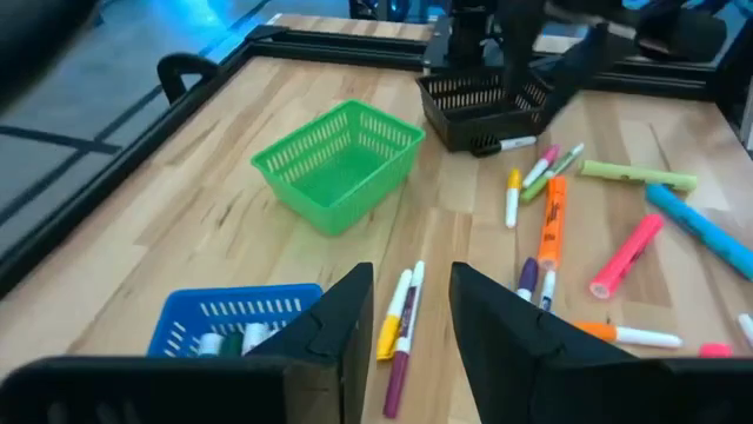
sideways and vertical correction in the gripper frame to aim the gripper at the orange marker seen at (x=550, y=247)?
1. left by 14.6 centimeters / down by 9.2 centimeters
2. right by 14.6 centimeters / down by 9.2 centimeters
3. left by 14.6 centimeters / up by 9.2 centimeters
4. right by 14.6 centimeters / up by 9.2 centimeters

2

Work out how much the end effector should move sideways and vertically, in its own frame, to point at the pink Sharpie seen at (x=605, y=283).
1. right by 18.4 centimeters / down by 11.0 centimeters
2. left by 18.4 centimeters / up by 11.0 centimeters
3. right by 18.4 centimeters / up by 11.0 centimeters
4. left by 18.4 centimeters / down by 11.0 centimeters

1

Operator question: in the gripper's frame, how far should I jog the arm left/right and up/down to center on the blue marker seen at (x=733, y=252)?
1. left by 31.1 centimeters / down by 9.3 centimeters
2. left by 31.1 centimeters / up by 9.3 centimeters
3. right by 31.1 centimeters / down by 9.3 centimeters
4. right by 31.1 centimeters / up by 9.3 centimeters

3

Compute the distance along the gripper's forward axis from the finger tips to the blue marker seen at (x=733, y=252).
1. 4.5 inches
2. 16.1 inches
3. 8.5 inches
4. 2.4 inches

3

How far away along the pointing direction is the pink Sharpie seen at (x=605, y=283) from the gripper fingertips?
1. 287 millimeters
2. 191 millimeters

2

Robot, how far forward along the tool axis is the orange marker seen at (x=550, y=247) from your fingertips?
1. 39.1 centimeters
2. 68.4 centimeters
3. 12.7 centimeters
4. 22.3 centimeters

4

